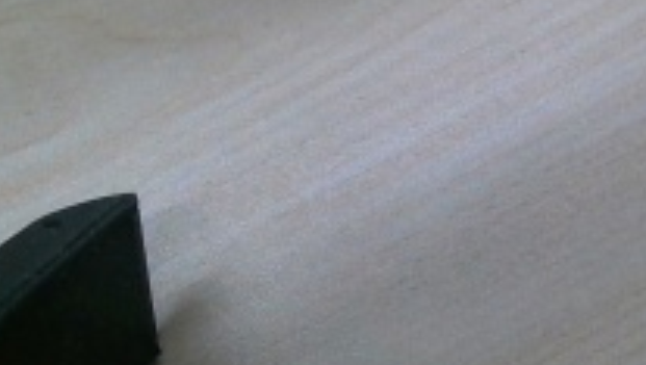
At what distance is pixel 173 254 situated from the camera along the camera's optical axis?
115 millimetres

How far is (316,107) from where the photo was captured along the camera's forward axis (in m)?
0.122

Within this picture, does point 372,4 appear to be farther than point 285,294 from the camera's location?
Yes

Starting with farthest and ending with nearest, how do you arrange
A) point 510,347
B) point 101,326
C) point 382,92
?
point 382,92
point 510,347
point 101,326

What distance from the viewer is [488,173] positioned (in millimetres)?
113

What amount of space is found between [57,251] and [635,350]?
0.267 ft

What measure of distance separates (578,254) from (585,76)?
0.034 metres

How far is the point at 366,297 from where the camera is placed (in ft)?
0.352

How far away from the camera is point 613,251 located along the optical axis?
10.6 centimetres

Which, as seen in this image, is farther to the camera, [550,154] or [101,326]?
[550,154]

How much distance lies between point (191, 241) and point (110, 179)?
0.062 ft

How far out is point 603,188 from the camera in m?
0.110

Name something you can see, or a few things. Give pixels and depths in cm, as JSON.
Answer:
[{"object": "pale wooden table", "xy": [410, 48], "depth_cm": 12.5}]

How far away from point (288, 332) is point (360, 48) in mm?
54

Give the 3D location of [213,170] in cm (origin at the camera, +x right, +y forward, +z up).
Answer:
(-1.8, 12.0, 0.2)

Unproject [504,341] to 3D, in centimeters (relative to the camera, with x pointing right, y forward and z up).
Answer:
(2.8, 10.2, -2.5)

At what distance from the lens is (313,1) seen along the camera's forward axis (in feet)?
0.433

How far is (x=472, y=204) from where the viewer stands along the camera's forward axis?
0.112m
